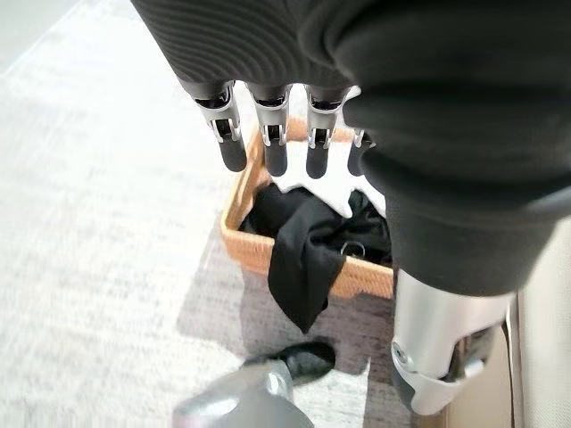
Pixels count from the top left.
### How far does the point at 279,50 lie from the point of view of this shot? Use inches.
2.9 in

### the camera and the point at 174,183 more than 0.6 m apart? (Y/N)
Y

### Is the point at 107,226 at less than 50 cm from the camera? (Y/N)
N

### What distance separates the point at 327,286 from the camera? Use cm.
44.9 cm

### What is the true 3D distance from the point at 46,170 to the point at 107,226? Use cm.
24.2 cm

